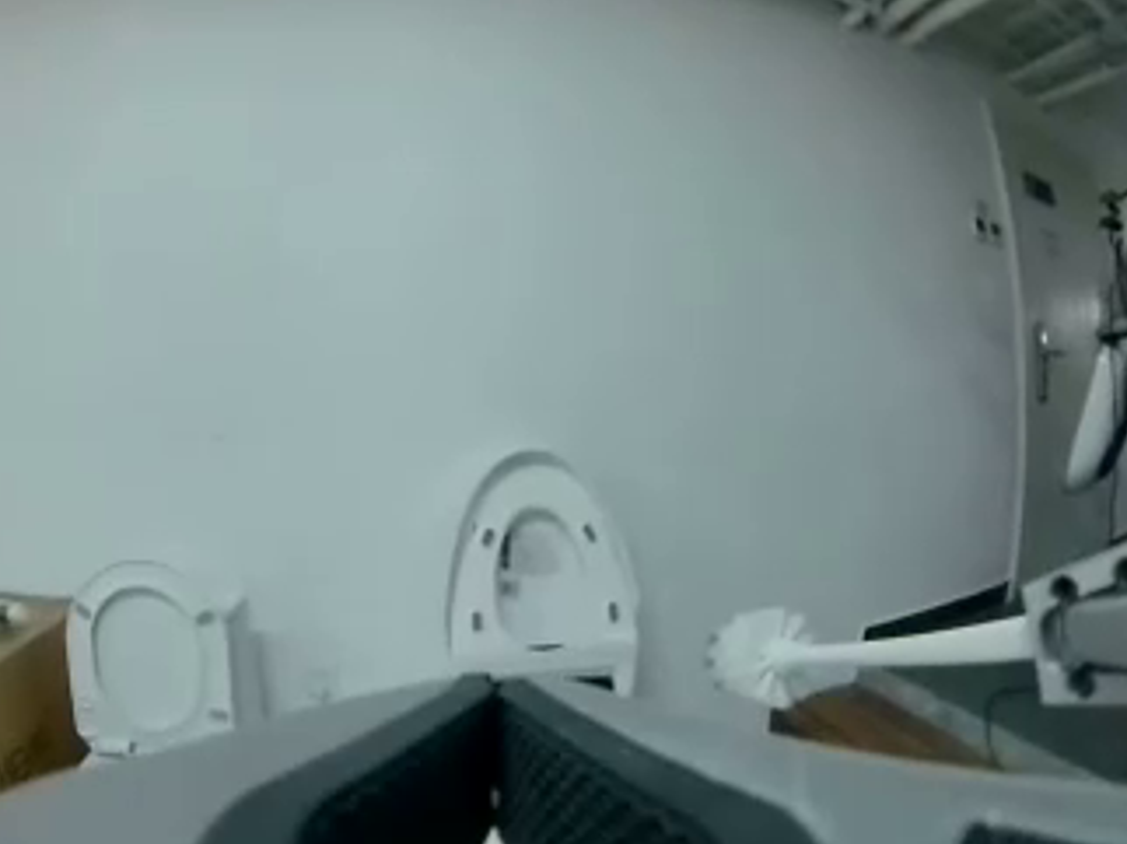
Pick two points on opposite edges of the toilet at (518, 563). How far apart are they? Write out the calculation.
Actual size ≈ 40.6 cm
Endpoints: (451, 554), (635, 581)
Apparent size = √((635 - 451)² + (581 - 554)²) = 186 px
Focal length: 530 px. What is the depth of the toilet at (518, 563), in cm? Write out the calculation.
Distance = focal length × actual size / apparent size = 530 × 40.6 / 186 = 115.7 cm
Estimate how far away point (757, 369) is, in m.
1.390
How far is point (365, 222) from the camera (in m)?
1.207
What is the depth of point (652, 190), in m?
1.340
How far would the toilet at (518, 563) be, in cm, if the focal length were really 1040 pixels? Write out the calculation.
Distance = focal length × actual size / apparent size = 1040 × 40.6 / 186 = 227.0 cm
